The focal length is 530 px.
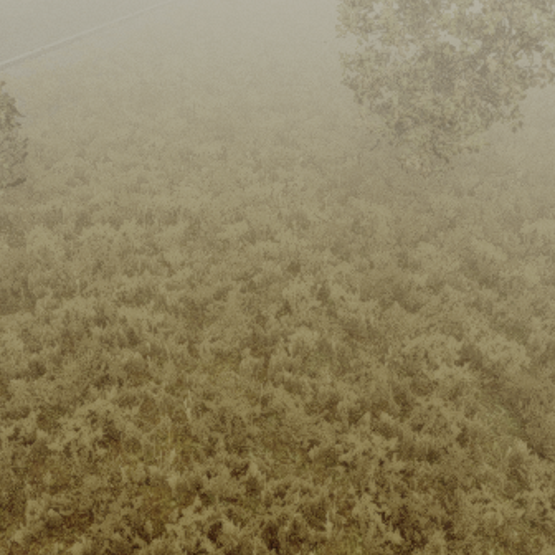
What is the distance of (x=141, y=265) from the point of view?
8.69 m

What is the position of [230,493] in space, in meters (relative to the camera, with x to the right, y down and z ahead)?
(-0.52, 2.22, 5.86)

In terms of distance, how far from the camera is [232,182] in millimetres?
10597

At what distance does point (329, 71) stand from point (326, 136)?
5.31 metres

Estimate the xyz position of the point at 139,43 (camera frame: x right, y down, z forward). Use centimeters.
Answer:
(-509, -863, 1820)

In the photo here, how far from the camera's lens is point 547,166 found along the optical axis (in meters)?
12.0

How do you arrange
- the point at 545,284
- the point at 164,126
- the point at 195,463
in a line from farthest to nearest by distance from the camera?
1. the point at 164,126
2. the point at 545,284
3. the point at 195,463

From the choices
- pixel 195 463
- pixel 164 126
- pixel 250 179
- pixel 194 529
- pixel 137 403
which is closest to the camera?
pixel 194 529

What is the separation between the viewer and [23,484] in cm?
579

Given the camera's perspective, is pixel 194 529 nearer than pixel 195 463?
Yes

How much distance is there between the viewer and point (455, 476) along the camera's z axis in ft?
20.5

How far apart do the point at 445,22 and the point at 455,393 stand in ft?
20.0

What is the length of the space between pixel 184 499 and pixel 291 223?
222 inches

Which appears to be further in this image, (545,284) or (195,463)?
(545,284)

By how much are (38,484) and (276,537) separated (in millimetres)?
2503

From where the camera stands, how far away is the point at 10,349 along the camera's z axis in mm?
6658

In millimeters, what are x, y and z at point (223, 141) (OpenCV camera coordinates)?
(-1305, -3306, 12300)

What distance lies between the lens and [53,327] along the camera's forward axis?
7179 mm

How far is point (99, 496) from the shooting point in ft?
17.9

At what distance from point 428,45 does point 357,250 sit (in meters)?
4.29

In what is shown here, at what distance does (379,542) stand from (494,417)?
2415 mm

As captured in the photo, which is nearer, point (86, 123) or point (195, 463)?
point (195, 463)

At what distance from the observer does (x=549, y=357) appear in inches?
317
